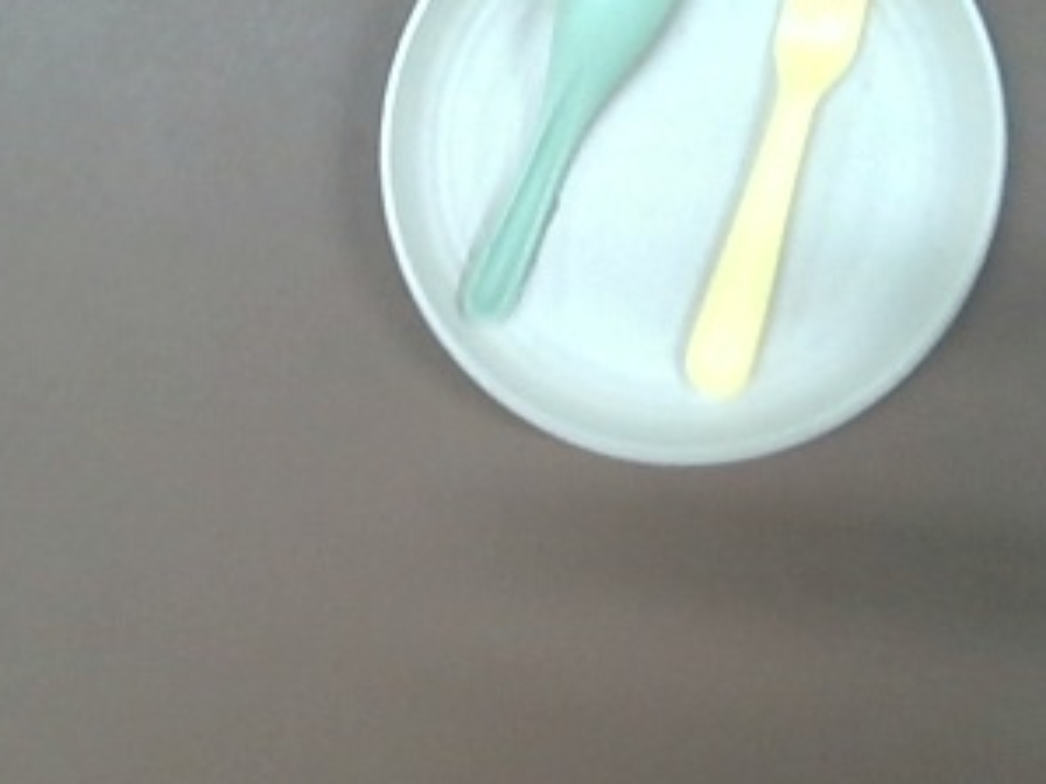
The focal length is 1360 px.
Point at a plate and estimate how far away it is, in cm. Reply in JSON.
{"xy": [897, 208], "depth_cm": 45.7}
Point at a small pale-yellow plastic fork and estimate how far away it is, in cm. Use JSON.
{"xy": [827, 1], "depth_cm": 44.0}
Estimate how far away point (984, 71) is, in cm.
43.9
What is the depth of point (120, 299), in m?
0.48
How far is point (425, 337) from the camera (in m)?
0.48
